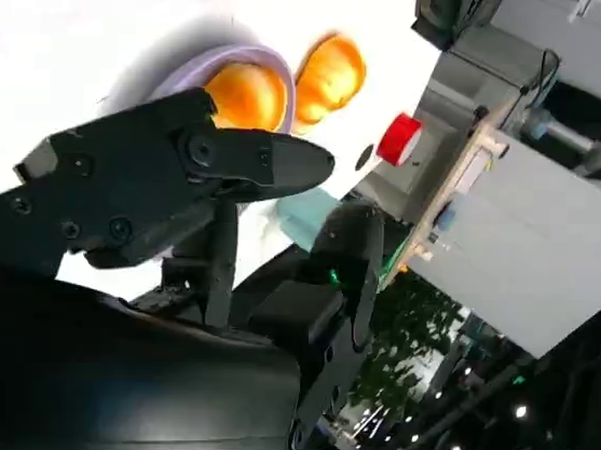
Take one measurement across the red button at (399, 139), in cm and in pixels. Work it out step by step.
Actual span ≈ 9.2 cm
Endpoints: (386, 161), (413, 118)
Span in pixels = √((413 − 386)² + (161 − 118)²) = 51 px
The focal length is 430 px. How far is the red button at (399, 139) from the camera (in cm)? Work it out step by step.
Distance = focal length × actual span ÷ span in pixels = 430 × 9.2 ÷ 51 = 77.6 cm
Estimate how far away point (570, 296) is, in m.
2.290
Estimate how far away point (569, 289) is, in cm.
227.4
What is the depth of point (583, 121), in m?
2.427
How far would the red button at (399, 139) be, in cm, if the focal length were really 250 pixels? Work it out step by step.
Distance = focal length × actual span ÷ span in pixels = 250 × 9.2 ÷ 51 = 45.1 cm
